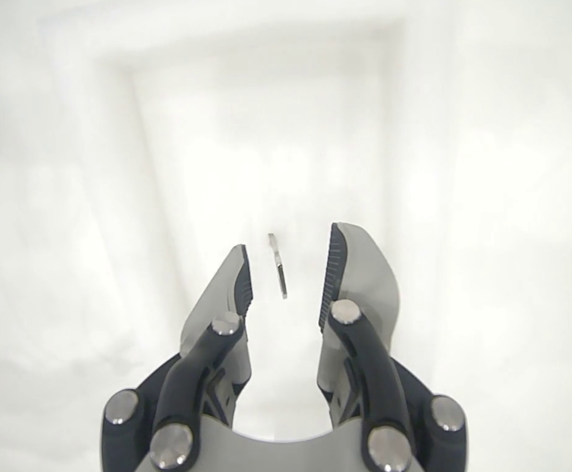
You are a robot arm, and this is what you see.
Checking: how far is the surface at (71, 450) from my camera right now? 230 millimetres
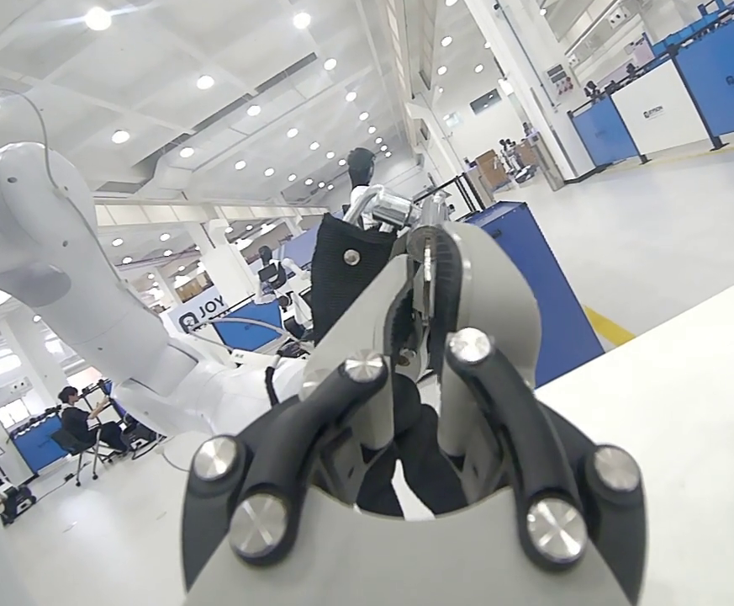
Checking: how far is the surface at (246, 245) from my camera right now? 6200 millimetres
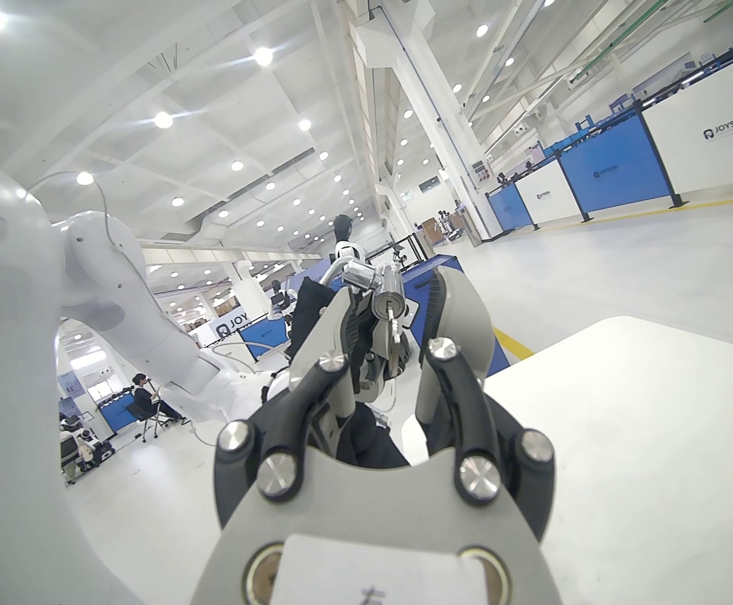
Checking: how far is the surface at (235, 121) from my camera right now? 3958 millimetres
